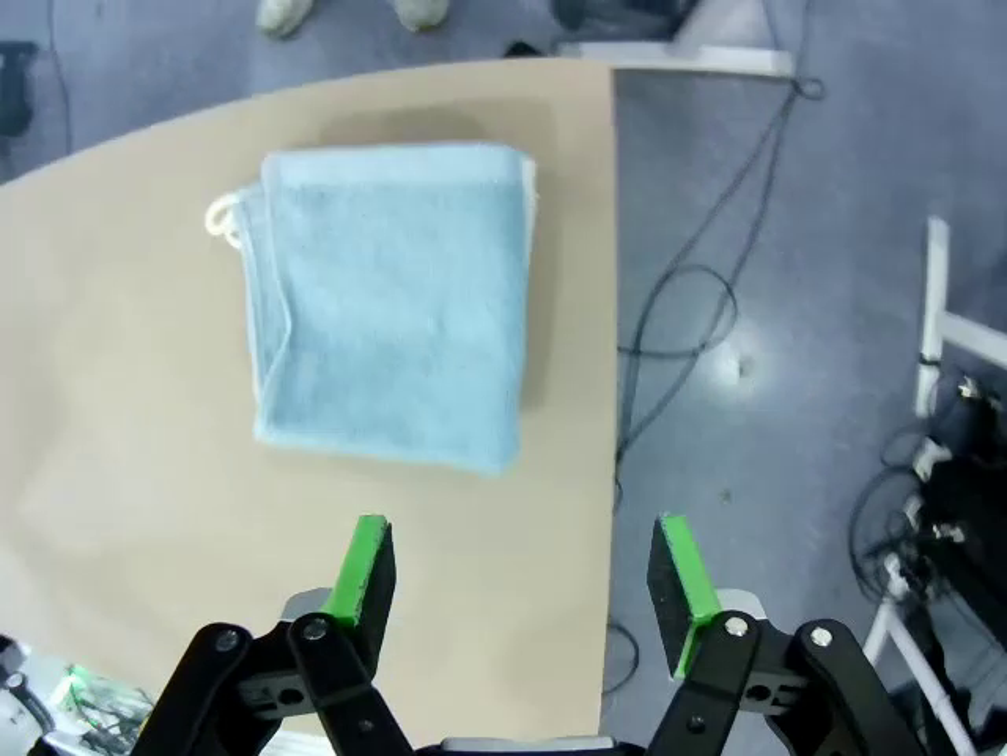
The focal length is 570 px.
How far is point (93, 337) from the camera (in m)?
0.398
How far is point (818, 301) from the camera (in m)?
1.173
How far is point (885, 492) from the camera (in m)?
1.294
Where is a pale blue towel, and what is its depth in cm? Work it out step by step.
Location: (394, 303)
Edge pixels: (383, 145), (383, 459)
Size in the image = 459 - 145 = 314 px
True size ≈ 17.9 cm
Distance = focal length · true size / size in the image = 570 · 17.9 / 314 = 32.5 cm
